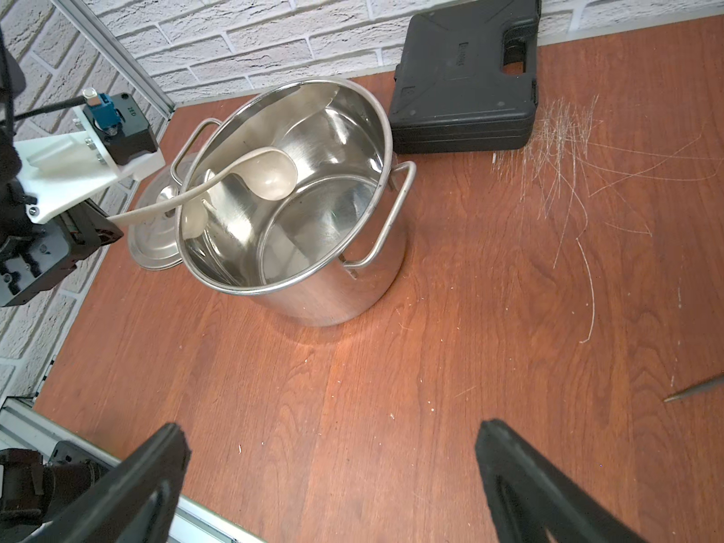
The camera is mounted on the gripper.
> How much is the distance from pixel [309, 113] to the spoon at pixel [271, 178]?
As the crow flies, pixel [309, 113] to the spoon at pixel [271, 178] is 0.102m.
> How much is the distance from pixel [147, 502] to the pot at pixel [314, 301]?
As the crow flies, pixel [147, 502] to the pot at pixel [314, 301] is 0.249m.
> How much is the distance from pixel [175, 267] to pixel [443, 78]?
As the crow flies, pixel [175, 267] to pixel [443, 78] is 0.534m.
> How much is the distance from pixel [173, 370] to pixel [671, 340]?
As the crow flies, pixel [173, 370] to pixel [671, 340] is 0.619m.
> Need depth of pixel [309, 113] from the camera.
The image puts pixel [309, 113] at a depth of 0.406m.
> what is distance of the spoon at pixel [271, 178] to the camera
The estimated depth of the spoon at pixel [271, 178] from the camera is 0.441m.
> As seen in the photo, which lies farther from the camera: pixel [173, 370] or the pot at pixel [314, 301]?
Of the pair pixel [173, 370] and the pot at pixel [314, 301], the one farther out is pixel [173, 370].
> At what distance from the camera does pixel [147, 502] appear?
As far as I can tell, pixel [147, 502] is 0.072m from the camera.
